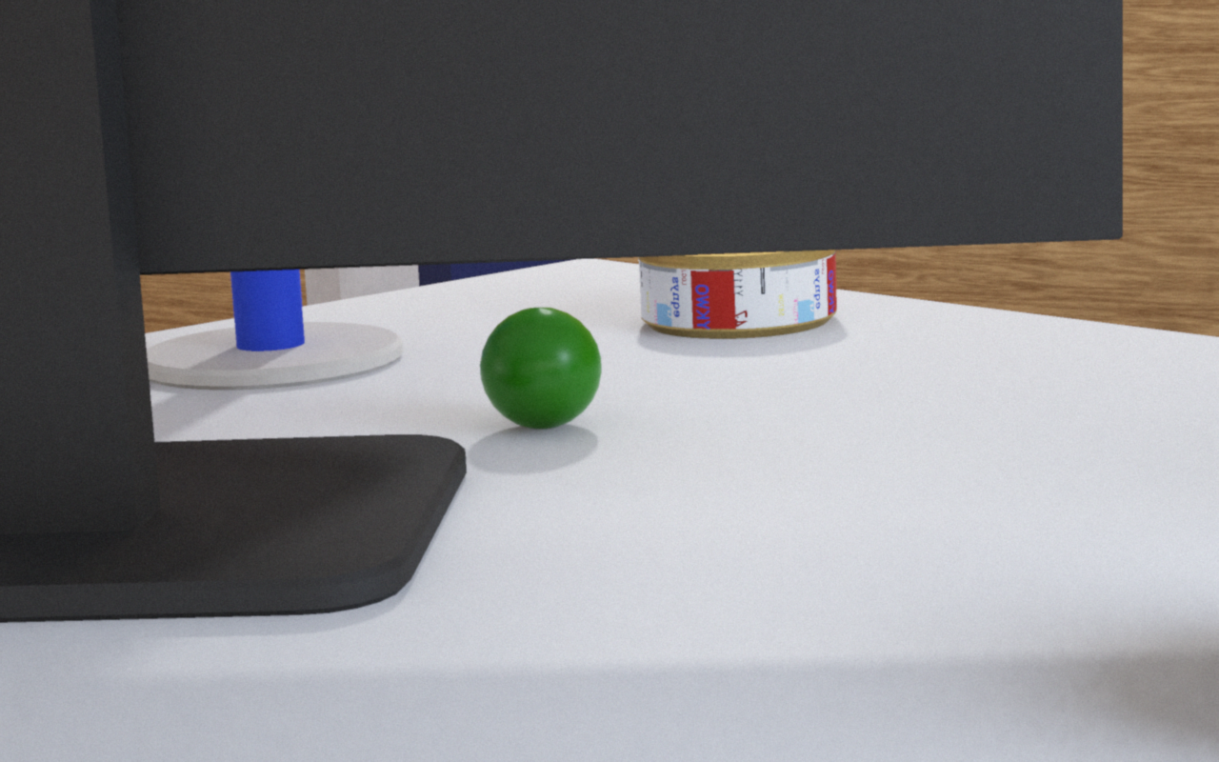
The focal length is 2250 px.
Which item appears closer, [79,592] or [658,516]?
[79,592]

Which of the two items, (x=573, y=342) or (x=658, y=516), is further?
(x=573, y=342)

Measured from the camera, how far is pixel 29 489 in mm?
639

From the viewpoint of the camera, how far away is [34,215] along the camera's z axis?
62.3 centimetres

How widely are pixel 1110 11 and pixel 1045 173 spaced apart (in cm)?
4.8

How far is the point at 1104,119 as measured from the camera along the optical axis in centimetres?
62.5

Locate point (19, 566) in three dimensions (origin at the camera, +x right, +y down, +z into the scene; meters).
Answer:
(-0.160, 0.050, 0.609)

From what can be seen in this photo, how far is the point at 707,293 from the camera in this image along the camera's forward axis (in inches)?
36.81

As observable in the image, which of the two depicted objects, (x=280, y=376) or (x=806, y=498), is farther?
(x=280, y=376)

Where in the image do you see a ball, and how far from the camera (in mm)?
[540, 368], 766 mm

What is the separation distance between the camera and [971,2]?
62.1cm

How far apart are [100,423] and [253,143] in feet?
0.30

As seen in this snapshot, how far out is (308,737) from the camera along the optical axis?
1.629ft

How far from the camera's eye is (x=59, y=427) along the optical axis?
635mm

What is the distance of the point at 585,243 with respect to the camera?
64.2 cm

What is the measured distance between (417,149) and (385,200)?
0.02 meters

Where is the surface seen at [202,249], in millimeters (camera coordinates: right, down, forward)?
(-118, -38, 649)

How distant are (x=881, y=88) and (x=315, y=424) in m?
0.28
